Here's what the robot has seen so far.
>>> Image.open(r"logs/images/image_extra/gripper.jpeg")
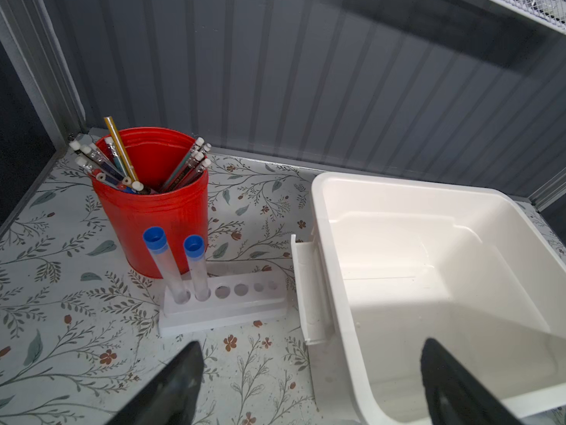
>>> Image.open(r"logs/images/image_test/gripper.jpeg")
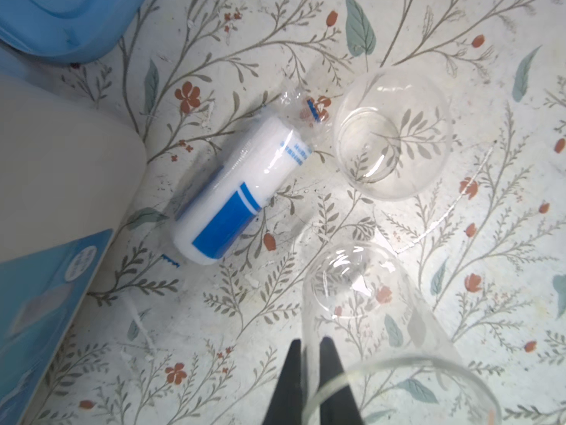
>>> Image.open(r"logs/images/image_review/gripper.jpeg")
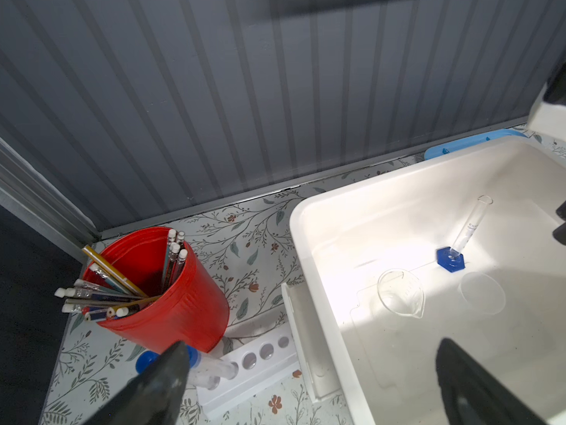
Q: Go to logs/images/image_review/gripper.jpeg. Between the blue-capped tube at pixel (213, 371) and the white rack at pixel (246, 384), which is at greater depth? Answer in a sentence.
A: The white rack, it's more distant.
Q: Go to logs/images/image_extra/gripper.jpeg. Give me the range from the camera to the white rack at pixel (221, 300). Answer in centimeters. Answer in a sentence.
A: It's 31.6 cm away.
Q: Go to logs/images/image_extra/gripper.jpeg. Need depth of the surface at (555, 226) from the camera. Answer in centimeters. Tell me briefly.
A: 68.3 cm or so.
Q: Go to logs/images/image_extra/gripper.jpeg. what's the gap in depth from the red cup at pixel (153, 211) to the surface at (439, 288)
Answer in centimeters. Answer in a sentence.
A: The surface at (439, 288) is farther by 17.3 cm.
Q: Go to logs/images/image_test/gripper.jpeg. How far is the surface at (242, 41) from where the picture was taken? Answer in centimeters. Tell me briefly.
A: About 15.3 cm from the camera.
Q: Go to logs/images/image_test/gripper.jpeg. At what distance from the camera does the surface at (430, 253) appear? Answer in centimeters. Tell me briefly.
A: Estimated at 15.5 cm.
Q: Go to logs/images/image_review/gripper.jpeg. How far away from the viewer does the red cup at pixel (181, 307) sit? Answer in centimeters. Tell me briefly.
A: Looks like 29.1 cm.
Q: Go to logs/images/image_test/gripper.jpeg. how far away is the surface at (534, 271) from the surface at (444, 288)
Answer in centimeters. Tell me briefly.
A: About 5.9 cm.
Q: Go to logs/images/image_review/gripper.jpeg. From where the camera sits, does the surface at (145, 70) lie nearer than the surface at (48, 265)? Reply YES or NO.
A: YES
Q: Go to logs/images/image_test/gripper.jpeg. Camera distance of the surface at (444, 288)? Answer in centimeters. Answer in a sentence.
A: I'd say 15.6 cm.
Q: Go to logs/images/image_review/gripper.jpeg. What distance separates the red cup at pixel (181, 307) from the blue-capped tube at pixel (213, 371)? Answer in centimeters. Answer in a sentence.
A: It comes to 7.0 cm.
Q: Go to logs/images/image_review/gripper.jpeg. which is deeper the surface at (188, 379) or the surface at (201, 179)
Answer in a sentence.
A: I'd go with the surface at (201, 179).
